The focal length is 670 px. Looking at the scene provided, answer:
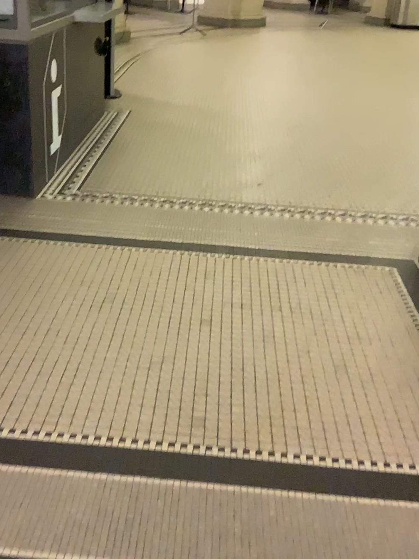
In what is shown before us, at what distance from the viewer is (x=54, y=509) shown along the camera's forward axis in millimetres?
1895

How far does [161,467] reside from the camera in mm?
2077

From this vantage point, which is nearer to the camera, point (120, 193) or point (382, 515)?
point (382, 515)

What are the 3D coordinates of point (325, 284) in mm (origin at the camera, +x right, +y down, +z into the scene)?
(564, 24, 3296)

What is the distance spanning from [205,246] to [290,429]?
1.48m

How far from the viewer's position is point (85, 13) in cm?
475

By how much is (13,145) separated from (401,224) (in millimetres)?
2394

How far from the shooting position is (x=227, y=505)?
197 cm

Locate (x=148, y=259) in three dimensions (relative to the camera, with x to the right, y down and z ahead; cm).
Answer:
(-31, -10, 338)

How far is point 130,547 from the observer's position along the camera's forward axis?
5.92ft

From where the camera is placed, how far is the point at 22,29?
371cm

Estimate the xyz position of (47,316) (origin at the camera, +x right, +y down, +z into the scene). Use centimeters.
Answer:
(-68, 16, 282)

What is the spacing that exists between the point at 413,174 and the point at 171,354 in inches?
116

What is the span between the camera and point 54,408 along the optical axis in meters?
2.29

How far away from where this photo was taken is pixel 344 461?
7.08 feet

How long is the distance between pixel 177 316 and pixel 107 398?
0.63 meters

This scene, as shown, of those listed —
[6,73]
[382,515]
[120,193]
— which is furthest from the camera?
[120,193]

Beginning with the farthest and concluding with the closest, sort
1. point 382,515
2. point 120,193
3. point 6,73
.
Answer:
point 120,193, point 6,73, point 382,515

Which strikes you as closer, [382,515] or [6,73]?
[382,515]

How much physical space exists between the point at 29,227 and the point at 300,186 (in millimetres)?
1893

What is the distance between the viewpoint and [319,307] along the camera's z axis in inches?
122

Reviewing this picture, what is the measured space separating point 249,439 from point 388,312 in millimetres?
1154
